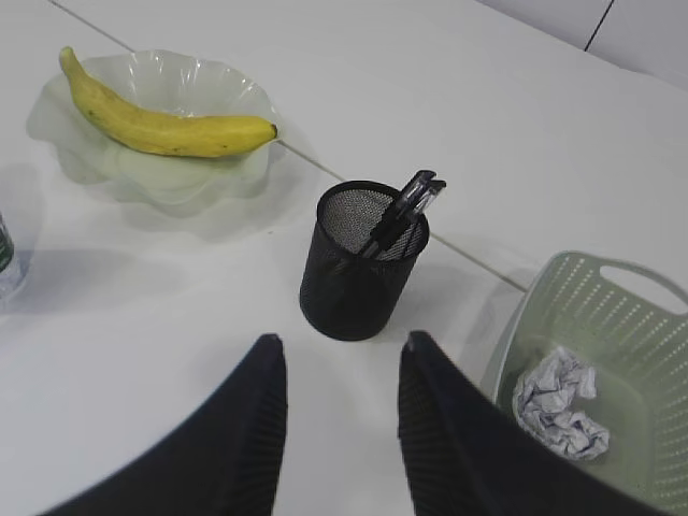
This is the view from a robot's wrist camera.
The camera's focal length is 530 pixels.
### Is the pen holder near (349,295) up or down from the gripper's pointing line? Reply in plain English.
The gripper should go down.

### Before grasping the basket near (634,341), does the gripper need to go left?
nope

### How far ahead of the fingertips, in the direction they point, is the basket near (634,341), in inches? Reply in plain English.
I'd say 9.8 inches.

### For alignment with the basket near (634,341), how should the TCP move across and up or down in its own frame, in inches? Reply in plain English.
It's 9.5 inches right and 7.1 inches down.

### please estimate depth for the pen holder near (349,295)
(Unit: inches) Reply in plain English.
The depth is 14.9 inches.

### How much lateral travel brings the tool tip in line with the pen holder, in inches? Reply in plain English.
Close to 0.4 inches right.

